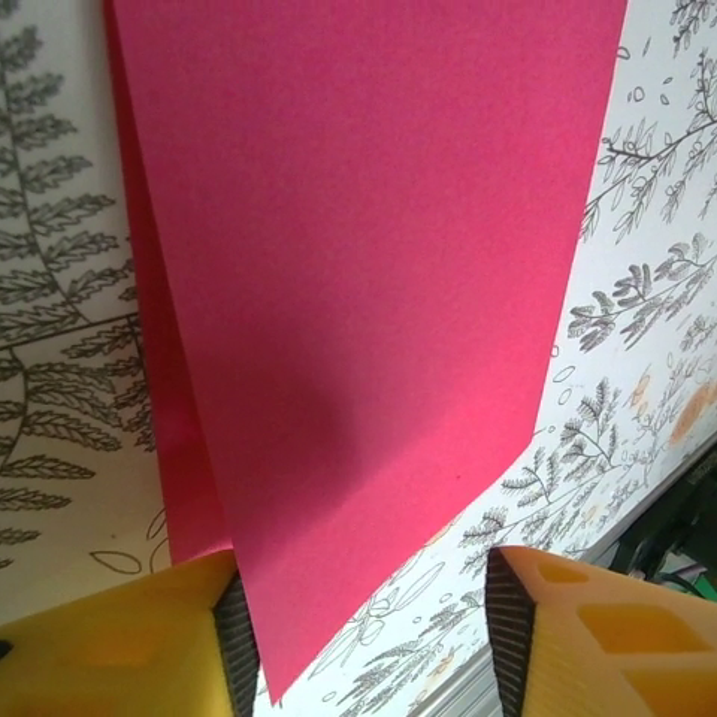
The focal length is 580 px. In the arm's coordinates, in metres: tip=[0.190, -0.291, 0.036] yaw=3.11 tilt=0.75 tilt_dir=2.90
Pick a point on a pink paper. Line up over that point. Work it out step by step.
Pink paper: at (369, 175)
Where the gripper would land: (303, 507)
Gap right in the image ~ 0.019 m
Gap up in the image ~ 0.055 m
Image right, in the arm's axes = (cos(yaw), sin(yaw)) = (cos(3.11), sin(3.11)) = (-1.000, 0.032)
Image up, in the arm's axes = (-sin(yaw), cos(yaw)) = (-0.032, -1.000)
Move = gap right * image right + gap up * image up = 0.019 * (-1.000, 0.032) + 0.055 * (-0.032, -1.000) = (-0.021, -0.054) m
Target = tip + move = (0.190, -0.291) + (-0.021, -0.054) = (0.169, -0.345) m
Distance to move = sqrt((-0.021)**2 + (-0.054)**2) = 0.058 m
Lined up already (within 0.02 m)? 0.058 >= 0.02, so no
